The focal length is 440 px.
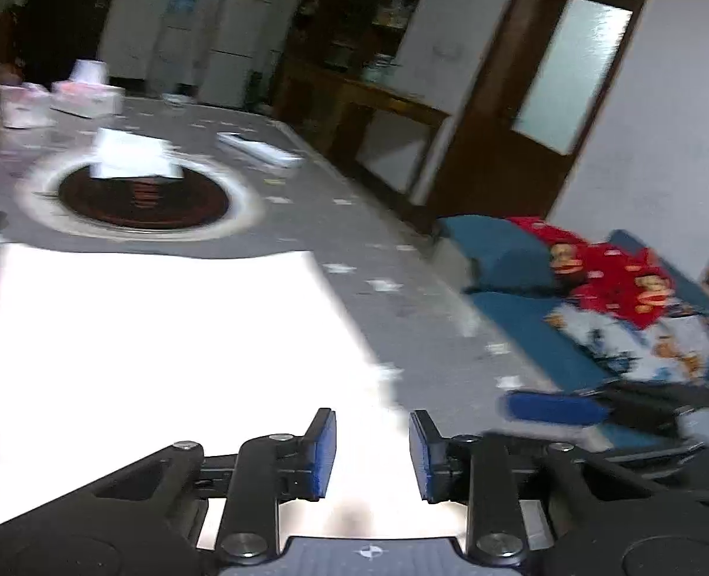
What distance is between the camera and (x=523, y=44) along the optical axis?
2.21 metres

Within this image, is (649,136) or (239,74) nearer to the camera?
(649,136)

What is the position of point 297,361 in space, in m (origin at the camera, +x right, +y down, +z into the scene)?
(-0.041, 0.052, 0.306)

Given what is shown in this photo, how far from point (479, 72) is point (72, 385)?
2.67m

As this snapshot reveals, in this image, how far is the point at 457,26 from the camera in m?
2.44

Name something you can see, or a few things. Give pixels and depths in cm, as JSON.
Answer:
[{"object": "washed-out white sheet", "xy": [164, 341], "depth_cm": 27.6}]

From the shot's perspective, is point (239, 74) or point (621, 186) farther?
point (239, 74)

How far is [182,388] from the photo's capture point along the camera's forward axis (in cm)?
24.7

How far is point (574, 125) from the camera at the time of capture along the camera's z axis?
6.804 ft

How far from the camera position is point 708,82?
4.031 feet

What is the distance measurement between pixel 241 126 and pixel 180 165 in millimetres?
356

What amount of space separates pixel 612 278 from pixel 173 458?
158.9 cm

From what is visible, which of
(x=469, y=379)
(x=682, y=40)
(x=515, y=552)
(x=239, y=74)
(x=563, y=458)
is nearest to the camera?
(x=515, y=552)

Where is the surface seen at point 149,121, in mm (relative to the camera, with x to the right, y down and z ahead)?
(-402, -330, 746)

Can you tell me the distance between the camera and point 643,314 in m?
1.24

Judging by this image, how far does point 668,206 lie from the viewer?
146.5 cm

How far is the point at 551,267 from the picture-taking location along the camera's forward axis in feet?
4.68

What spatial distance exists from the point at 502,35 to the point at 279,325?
2540 mm
